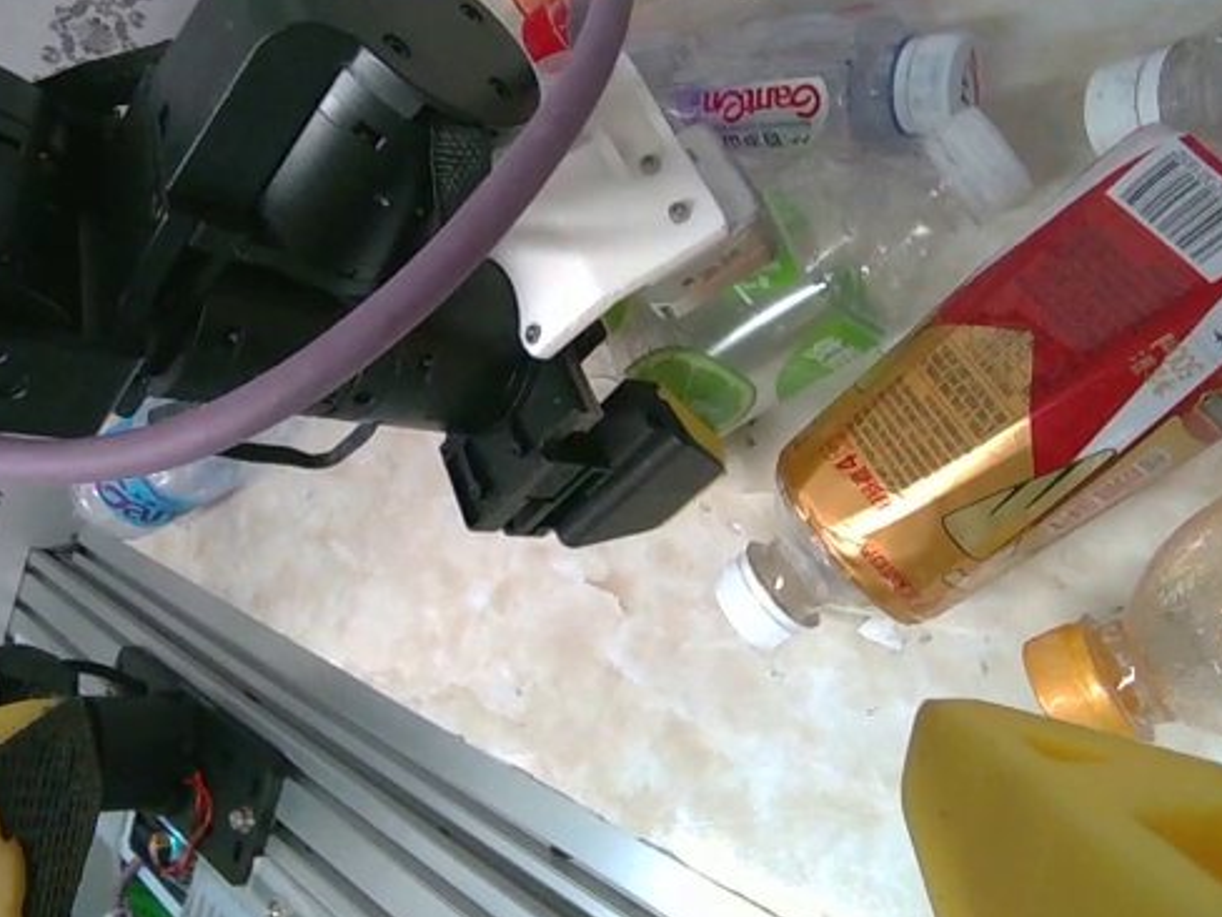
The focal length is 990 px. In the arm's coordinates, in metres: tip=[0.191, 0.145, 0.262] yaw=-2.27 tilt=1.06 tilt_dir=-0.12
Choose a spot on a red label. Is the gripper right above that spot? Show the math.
Red label: at (1020, 394)
Where the gripper would land: (1153, 750)
Gap right in the picture ≈ 0.003 m
Gap up in the picture ≈ 0.083 m
Picture right, in the arm's axes = (cos(yaw), sin(yaw)) = (cos(-2.27), sin(-2.27)) = (-0.644, -0.765)
Picture up, in the arm's axes = (-sin(yaw), cos(yaw)) = (0.765, -0.644)
Move = gap right × picture right + gap up × picture up = 0.003 × (-0.644, -0.765) + 0.083 × (0.765, -0.644) = (0.062, -0.056) m
New position = tip + move = (0.191, 0.145) + (0.062, -0.056) = (0.253, 0.089) m
Distance to move = √(0.062² + (-0.056)²) = 0.084 m
Lined up (within 0.02 m)? 0.084 ≥ 0.02, so no
